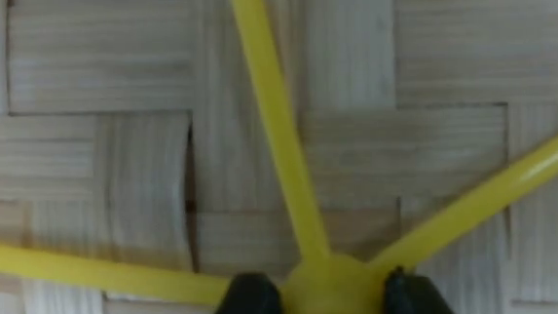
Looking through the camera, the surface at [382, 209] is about 11.8 centimetres away.
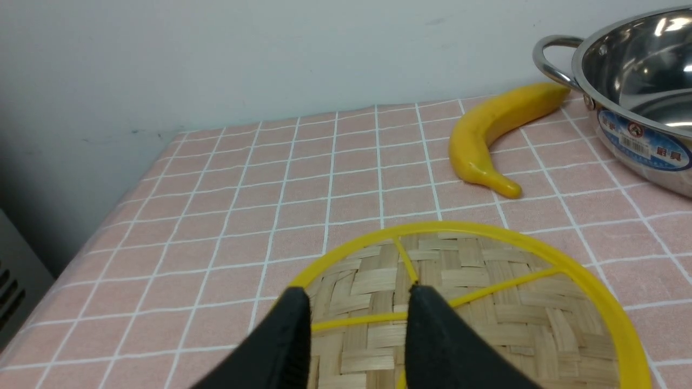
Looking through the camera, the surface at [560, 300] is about 28.0 centimetres away.
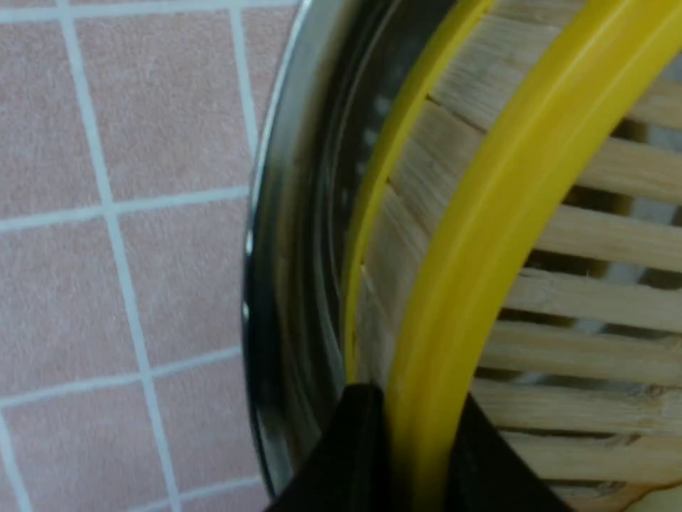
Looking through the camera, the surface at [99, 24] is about 15.4 centimetres away.
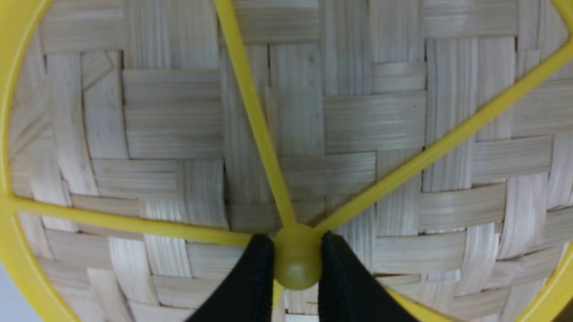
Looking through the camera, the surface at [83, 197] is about 11.7 centimetres away.
